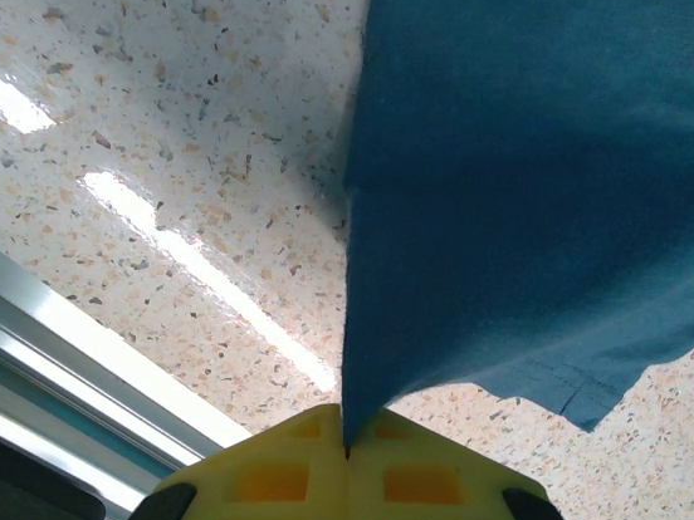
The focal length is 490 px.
How far is it from the metal rail at pixel (77, 356) over to pixel (630, 177) (metres)?
0.189
Is the separation between pixel (630, 177) and the camera under 0.11 metres?
No.
Which sits closer to the camera, pixel (353, 220) or pixel (169, 407), in this frame?
pixel (353, 220)
Give me the depth of the metal rail at pixel (77, 356). (Unit: metres)
0.163
